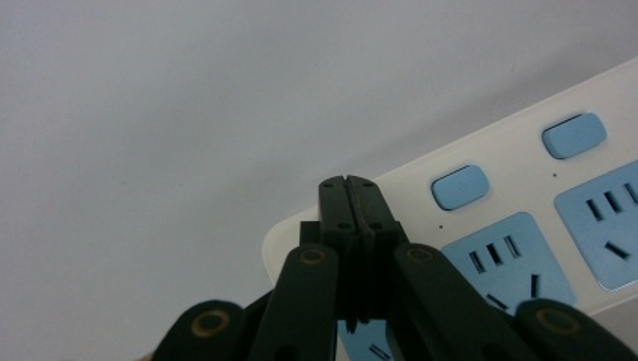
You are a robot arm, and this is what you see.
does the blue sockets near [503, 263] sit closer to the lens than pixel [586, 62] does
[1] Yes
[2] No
1
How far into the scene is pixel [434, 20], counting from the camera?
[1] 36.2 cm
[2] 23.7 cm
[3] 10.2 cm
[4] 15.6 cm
4
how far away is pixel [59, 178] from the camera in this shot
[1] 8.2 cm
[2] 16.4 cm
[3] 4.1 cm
2
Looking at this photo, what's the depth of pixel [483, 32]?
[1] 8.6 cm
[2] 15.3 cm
2
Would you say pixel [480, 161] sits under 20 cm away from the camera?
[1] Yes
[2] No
1
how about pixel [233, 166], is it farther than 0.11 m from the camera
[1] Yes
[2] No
1
